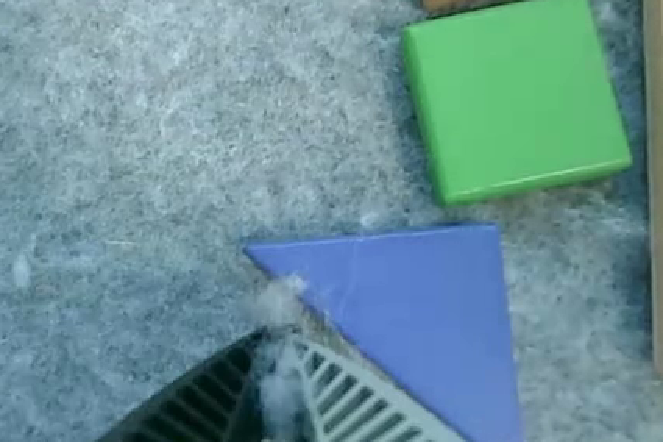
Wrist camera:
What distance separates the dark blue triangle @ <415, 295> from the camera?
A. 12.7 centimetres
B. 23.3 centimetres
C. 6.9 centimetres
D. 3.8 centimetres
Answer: A
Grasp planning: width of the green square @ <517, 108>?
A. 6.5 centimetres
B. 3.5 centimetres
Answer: B
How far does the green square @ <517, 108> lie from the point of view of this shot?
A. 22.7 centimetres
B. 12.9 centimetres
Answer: B
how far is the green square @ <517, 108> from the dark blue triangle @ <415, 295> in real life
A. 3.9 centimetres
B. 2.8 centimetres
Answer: A
